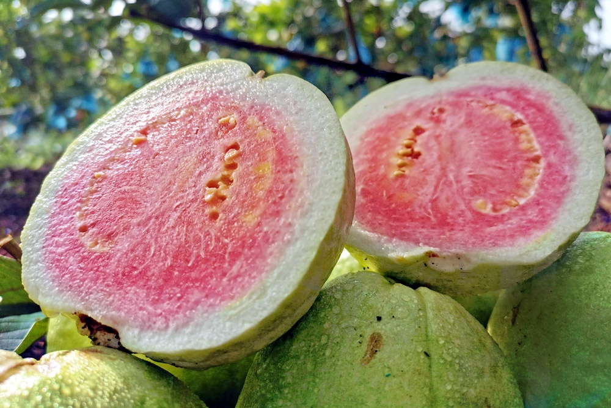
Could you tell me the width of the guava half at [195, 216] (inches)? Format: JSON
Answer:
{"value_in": 3.5}
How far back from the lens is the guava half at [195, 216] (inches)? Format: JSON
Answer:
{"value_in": 7.2}
